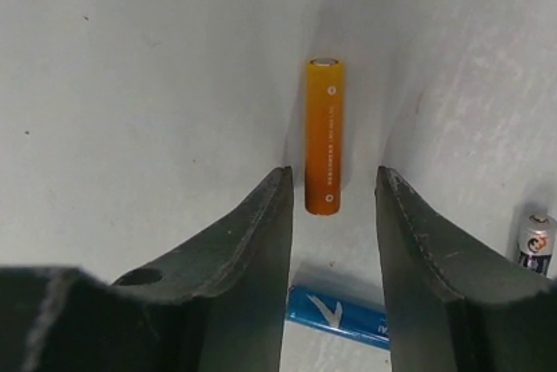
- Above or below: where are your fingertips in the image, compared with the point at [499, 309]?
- above
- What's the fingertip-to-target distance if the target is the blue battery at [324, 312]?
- 44 mm
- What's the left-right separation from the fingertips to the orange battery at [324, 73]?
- 2 mm left
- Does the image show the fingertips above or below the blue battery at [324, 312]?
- above
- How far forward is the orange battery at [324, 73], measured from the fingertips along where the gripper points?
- 13 mm
